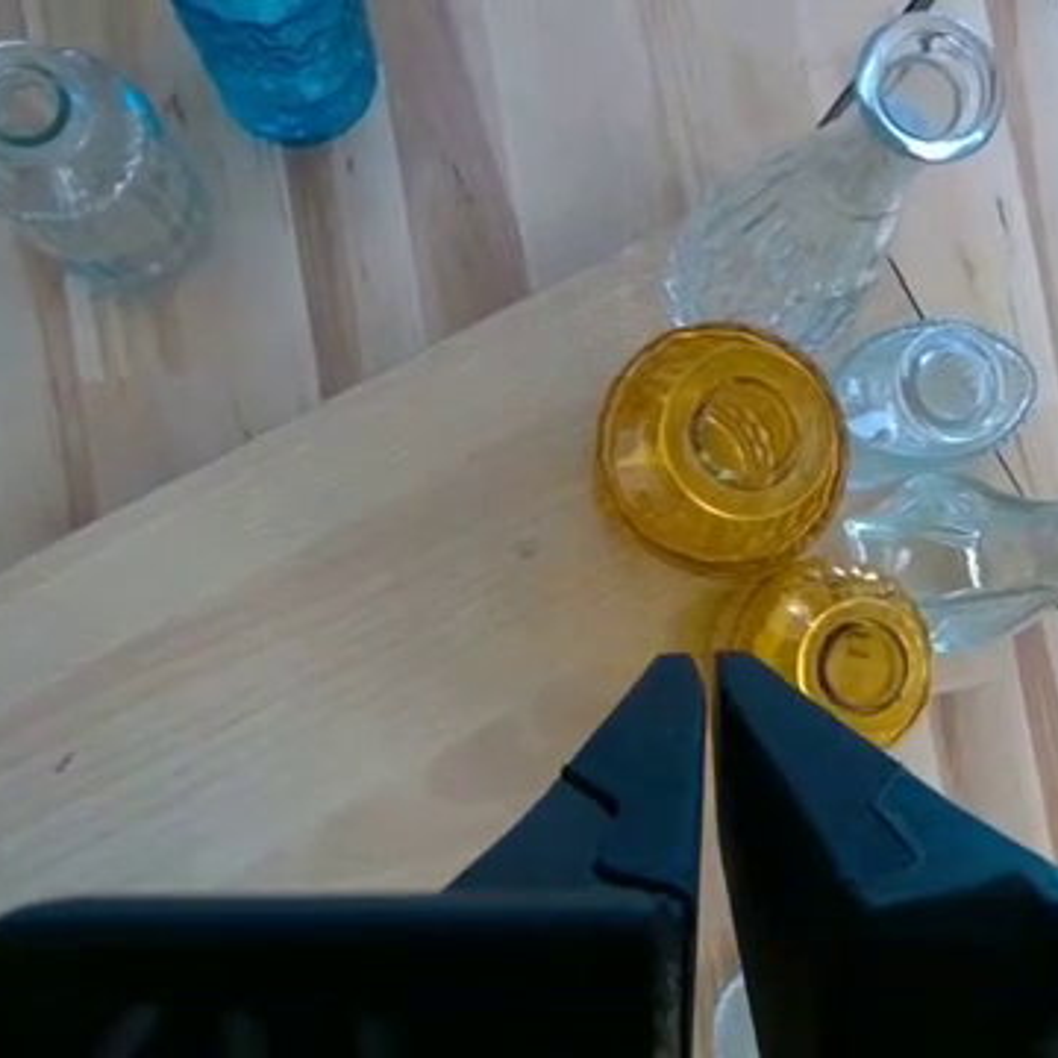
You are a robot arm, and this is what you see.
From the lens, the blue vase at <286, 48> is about 315 mm away.
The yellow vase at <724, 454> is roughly 69 mm across.
